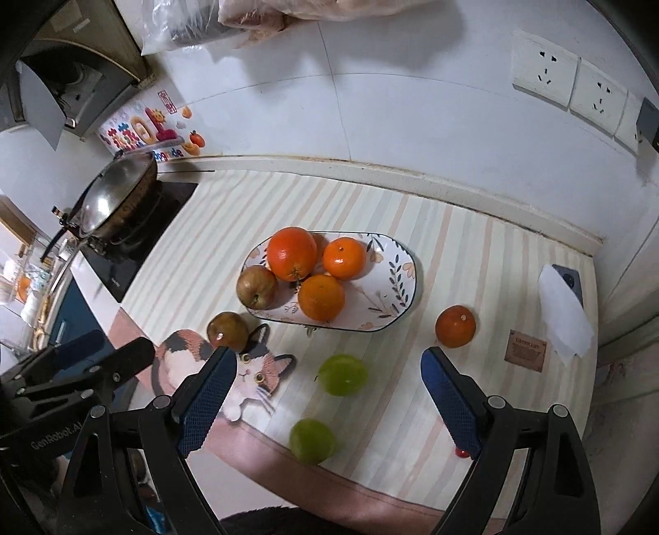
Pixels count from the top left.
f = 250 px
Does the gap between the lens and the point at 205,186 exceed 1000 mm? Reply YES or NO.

NO.

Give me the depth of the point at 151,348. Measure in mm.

125 mm.

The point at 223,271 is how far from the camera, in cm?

45 cm.

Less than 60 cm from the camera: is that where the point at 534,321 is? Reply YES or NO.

YES.

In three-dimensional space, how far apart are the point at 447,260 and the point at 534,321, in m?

0.18 m.

